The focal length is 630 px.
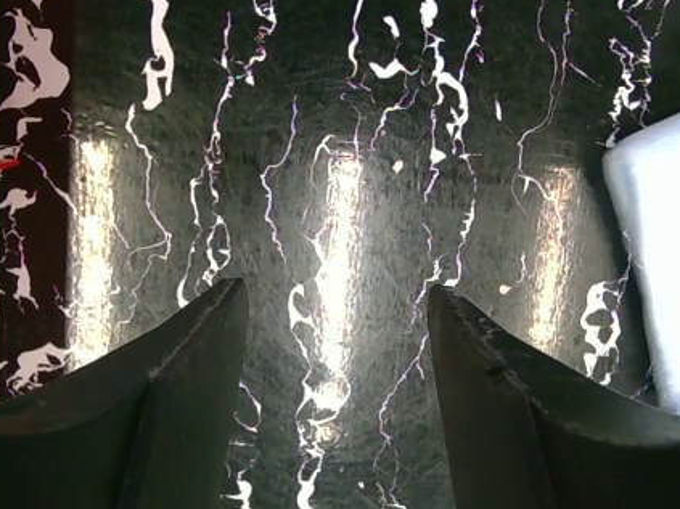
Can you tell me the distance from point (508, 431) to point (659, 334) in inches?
12.53

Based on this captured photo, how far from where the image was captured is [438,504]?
1.188ft

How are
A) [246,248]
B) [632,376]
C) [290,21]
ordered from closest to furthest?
1. [290,21]
2. [246,248]
3. [632,376]

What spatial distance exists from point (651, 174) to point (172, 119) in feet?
0.815

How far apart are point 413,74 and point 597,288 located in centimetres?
15.8

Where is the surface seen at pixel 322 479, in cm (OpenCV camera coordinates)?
(-0.9, 12.2, 34.6)

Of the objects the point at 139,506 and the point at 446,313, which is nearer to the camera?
the point at 139,506

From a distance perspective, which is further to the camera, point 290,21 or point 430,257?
point 430,257

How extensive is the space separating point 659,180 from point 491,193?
94 mm

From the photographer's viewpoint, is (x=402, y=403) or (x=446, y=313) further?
(x=402, y=403)

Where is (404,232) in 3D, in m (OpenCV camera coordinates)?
(0.033, -0.012, 0.321)

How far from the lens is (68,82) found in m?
0.278

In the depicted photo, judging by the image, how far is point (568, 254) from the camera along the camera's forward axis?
0.340 m

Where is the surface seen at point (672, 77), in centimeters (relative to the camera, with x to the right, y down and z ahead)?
(17.9, -9.5, 32.8)

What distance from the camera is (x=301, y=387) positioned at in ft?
1.087

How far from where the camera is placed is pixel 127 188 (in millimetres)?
293

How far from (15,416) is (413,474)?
0.312 metres

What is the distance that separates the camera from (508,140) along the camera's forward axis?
32.0 centimetres

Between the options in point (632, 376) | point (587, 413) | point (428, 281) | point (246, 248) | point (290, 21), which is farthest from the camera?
point (632, 376)

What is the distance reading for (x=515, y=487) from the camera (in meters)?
0.083

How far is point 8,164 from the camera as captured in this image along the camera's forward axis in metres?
0.265

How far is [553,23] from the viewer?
1.017ft

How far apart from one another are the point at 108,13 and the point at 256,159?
0.093 meters
